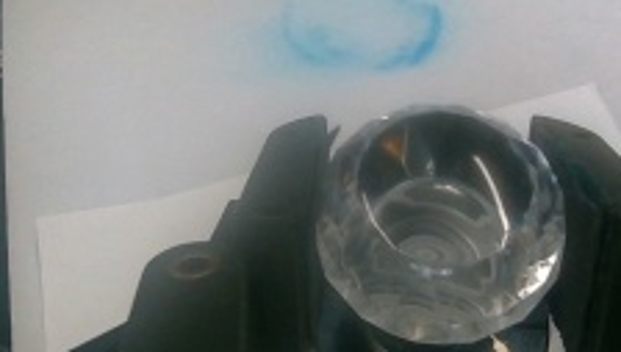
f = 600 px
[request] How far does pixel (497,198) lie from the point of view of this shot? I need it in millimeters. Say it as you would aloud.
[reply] eighty-six millimetres
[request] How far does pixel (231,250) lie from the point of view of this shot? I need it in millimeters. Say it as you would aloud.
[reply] seventy-eight millimetres
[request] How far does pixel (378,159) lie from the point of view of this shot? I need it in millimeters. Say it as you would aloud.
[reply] ninety-one millimetres
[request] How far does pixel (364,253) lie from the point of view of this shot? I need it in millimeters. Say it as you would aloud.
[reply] eighty-five millimetres
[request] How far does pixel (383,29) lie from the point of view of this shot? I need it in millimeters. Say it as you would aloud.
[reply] one hundred eighty millimetres
